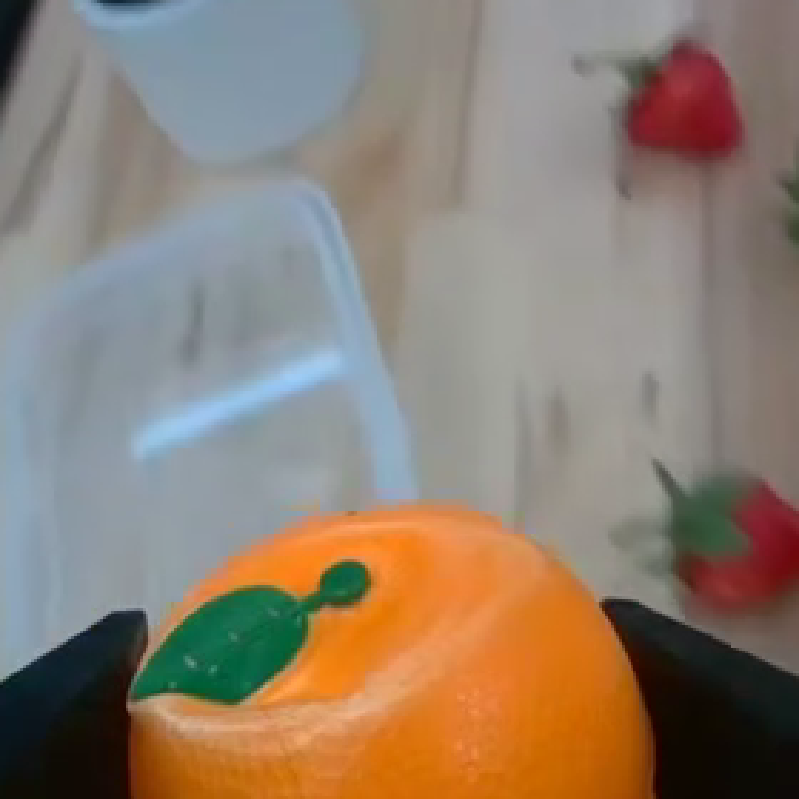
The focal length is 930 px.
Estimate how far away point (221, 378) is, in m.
0.333
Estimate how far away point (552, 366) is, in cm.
28.3
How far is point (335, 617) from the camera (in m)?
0.085
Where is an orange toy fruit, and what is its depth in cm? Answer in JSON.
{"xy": [392, 734], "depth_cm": 7.4}
